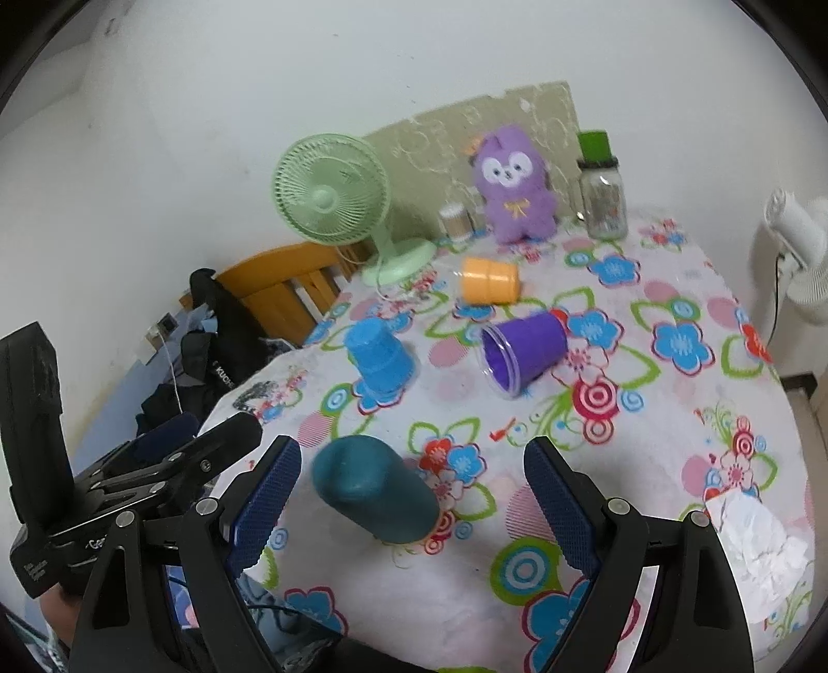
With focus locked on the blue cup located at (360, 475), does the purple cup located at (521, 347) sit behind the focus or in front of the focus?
behind the focus
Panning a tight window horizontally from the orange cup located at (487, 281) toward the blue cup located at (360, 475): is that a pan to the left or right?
left
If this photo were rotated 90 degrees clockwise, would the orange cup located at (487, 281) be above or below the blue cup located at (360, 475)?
below
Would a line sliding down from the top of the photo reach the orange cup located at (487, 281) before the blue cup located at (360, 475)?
yes
